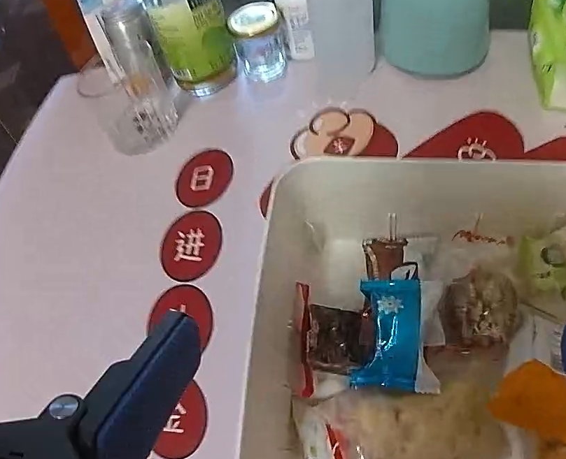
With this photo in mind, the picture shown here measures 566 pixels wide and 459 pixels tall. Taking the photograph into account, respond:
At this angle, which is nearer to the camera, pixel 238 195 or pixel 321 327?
pixel 321 327

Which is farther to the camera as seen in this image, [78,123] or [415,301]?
[78,123]

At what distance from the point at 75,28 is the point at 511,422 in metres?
0.59

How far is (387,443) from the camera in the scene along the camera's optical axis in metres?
0.20

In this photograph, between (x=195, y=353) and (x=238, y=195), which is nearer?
(x=195, y=353)

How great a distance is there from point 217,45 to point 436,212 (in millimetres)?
274

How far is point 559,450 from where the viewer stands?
0.17 m

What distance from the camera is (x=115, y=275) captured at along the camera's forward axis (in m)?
0.35

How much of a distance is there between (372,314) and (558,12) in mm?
349

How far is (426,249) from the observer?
284 millimetres

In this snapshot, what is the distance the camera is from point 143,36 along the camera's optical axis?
1.295ft

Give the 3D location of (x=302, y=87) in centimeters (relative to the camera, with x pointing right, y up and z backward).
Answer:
(1.7, 14.2, -41.7)

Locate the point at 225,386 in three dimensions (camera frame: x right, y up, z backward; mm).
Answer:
(-43, -107, -282)

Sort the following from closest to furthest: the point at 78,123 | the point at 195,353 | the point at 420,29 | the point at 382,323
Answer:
the point at 195,353, the point at 382,323, the point at 420,29, the point at 78,123

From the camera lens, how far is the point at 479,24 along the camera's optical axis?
342 mm

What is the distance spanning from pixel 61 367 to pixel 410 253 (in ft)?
0.97

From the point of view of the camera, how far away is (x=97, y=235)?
14.70 inches

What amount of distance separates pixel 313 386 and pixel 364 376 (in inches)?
1.43

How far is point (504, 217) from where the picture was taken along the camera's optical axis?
261 mm

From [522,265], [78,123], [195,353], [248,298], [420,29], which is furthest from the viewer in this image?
[78,123]

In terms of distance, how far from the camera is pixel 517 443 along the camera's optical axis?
0.20m

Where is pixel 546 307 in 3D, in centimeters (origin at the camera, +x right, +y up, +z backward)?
(16.7, -5.4, -23.8)

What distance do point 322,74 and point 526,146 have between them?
0.21 meters
